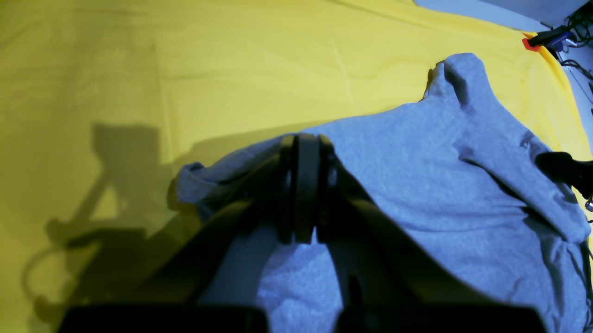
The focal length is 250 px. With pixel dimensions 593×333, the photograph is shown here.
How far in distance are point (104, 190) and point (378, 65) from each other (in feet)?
1.120

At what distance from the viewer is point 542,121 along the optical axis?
17.01 inches

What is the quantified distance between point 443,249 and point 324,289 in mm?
139

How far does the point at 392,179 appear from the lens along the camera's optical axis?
0.258 m

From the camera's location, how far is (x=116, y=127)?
0.220 m

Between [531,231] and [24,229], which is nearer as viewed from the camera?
[24,229]

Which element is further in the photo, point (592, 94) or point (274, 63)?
point (592, 94)

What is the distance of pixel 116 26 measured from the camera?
0.808 ft

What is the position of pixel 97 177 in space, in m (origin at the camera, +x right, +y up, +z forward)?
(-0.167, -0.007, 0.204)

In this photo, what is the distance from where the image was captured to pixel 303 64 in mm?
305

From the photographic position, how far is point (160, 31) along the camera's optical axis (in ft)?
0.850

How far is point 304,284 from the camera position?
0.638 ft

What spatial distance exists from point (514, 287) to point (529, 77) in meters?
0.410

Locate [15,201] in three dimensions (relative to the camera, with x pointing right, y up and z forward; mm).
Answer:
(-212, -24, 182)

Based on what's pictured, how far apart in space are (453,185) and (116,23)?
0.392 m

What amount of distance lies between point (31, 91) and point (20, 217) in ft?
0.349

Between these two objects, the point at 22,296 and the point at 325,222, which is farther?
the point at 22,296

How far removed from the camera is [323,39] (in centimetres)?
32.8

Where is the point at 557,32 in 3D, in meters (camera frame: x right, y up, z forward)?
(0.544, 0.292, 0.522)

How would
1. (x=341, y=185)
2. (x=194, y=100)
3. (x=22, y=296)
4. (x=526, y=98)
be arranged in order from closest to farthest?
1. (x=341, y=185)
2. (x=22, y=296)
3. (x=194, y=100)
4. (x=526, y=98)

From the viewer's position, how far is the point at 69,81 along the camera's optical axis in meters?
0.218

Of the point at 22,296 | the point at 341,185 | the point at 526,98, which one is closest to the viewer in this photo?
the point at 341,185

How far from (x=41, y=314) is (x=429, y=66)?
49.9 centimetres
